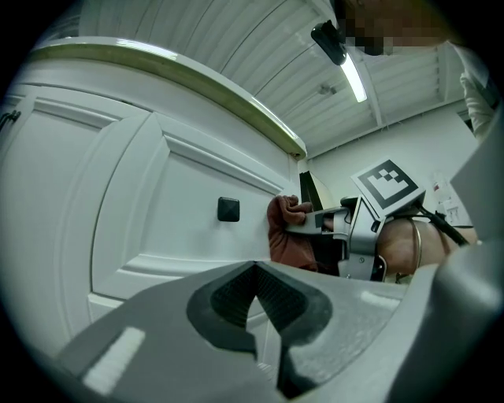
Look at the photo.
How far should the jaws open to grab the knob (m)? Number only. 0.03
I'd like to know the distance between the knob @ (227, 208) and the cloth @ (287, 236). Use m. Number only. 0.11
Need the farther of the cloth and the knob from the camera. cloth
